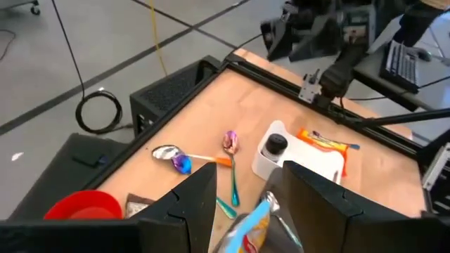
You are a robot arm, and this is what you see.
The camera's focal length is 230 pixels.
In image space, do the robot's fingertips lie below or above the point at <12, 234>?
above
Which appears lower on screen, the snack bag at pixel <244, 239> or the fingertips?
the snack bag at pixel <244, 239>
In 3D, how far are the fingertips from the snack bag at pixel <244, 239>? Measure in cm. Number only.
27.0
